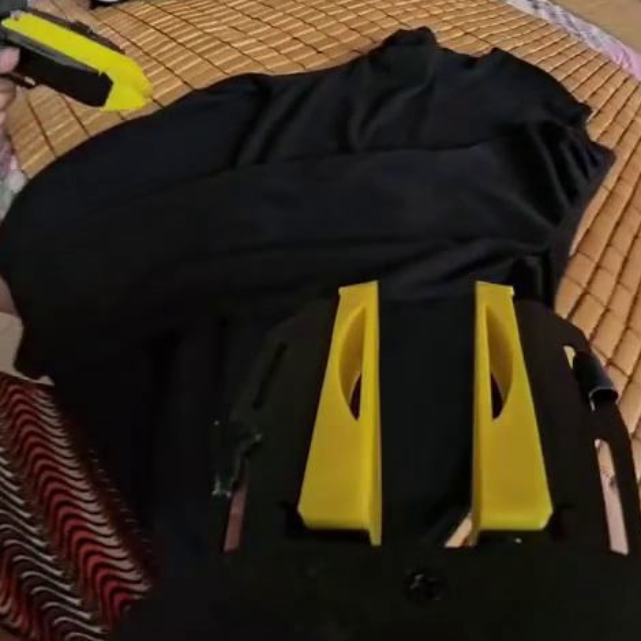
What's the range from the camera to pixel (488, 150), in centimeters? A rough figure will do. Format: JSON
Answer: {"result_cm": 31}
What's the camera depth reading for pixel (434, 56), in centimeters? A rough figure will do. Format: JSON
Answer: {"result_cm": 37}
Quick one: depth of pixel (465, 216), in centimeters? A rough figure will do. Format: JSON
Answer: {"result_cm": 27}
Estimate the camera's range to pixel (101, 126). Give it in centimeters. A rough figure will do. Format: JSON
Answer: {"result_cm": 36}
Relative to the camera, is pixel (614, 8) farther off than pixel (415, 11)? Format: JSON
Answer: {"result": true}
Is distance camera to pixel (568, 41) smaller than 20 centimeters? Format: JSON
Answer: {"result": false}
